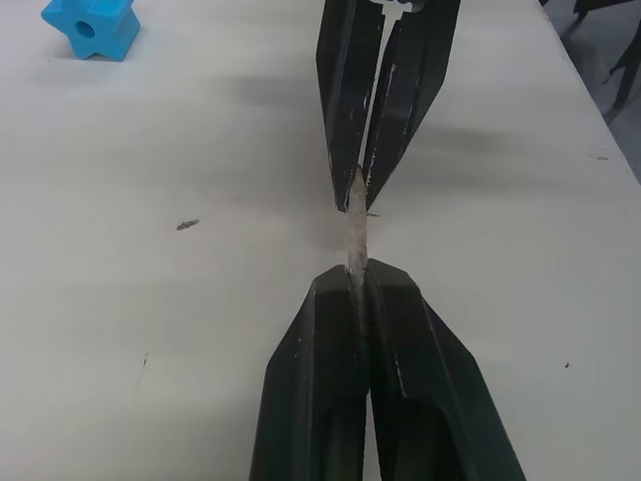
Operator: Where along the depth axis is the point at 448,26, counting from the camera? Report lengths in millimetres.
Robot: About 103mm
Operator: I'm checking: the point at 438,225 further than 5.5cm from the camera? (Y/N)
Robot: Y
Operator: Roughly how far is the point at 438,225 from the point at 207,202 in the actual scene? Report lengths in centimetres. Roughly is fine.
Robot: About 8cm
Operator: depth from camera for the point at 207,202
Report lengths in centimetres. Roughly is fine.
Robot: About 14cm
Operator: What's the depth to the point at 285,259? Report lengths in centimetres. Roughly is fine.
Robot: About 13cm
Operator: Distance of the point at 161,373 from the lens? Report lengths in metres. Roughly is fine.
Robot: About 0.11m
